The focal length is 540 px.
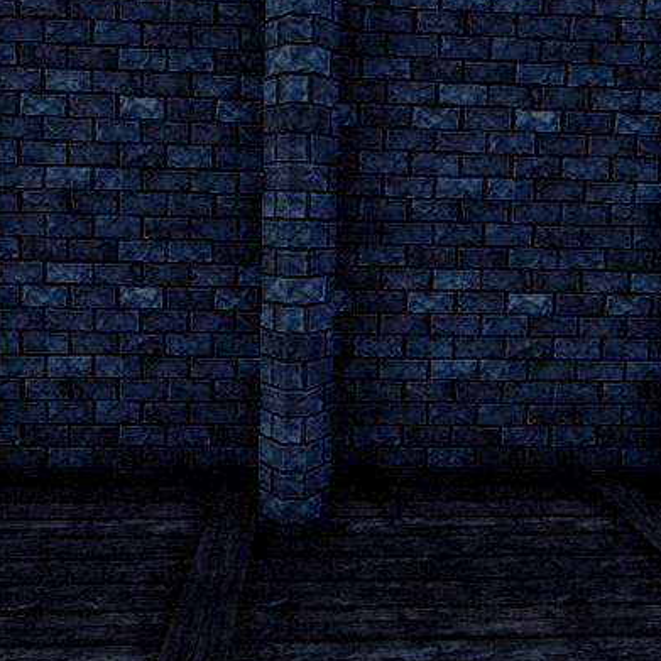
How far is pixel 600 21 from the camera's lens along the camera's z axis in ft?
13.0

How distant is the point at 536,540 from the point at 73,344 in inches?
147

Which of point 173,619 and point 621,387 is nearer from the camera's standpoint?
point 173,619

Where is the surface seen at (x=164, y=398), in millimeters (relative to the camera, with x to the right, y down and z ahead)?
(-1337, 503, 4575)

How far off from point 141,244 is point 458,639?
11.1ft

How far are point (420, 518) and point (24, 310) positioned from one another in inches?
135

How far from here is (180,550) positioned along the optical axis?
376 cm

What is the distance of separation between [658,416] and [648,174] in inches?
80.9

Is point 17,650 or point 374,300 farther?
point 374,300

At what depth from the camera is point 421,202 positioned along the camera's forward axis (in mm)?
4265

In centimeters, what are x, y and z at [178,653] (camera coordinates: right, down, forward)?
(-73, 152, 292)

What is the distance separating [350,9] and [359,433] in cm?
344

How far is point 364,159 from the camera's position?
165 inches

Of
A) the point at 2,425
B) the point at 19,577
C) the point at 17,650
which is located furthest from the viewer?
the point at 2,425

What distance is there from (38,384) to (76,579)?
168 centimetres

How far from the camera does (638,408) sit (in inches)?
184

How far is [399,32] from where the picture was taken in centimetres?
397

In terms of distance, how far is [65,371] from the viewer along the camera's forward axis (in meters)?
4.51

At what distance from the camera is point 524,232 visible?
4.33 metres

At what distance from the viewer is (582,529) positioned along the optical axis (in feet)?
13.2

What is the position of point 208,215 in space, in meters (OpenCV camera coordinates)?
(-0.97, -0.94, 4.26)

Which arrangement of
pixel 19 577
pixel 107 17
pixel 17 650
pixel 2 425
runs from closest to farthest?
pixel 17 650 < pixel 19 577 < pixel 107 17 < pixel 2 425
